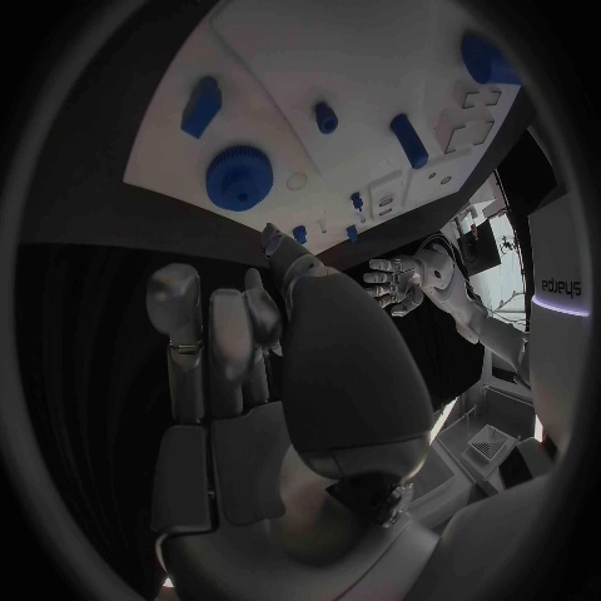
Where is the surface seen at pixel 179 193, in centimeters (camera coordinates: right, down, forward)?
(-10.3, -7.6, 11.8)

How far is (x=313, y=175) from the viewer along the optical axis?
0.162 metres

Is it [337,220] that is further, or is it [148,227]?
[337,220]

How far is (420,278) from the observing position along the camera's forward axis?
0.367 m

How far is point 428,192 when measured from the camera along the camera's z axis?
9.01 inches

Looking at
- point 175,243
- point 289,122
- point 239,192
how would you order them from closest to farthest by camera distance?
point 289,122, point 239,192, point 175,243

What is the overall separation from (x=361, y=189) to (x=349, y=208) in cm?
4.2

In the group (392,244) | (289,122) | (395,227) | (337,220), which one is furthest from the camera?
(392,244)

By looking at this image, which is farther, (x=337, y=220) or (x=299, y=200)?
(x=337, y=220)

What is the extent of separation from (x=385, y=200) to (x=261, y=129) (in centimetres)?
21.9

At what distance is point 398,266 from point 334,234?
17.2 centimetres

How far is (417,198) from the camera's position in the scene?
24.9 cm

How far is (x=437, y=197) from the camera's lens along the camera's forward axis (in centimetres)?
25.8

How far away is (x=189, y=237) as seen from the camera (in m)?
0.190

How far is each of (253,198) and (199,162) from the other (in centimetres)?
5.3

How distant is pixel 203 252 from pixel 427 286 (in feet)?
1.689

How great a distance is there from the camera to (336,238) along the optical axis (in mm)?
355

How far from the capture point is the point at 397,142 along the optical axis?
11.6 cm

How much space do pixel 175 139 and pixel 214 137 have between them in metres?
0.028

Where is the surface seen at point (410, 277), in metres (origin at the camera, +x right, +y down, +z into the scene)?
(0.283, -0.045, 0.363)

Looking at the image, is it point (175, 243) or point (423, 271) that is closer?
point (175, 243)

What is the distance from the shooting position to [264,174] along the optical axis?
0.128 meters

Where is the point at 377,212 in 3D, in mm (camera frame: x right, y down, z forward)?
(145, -125, 265)
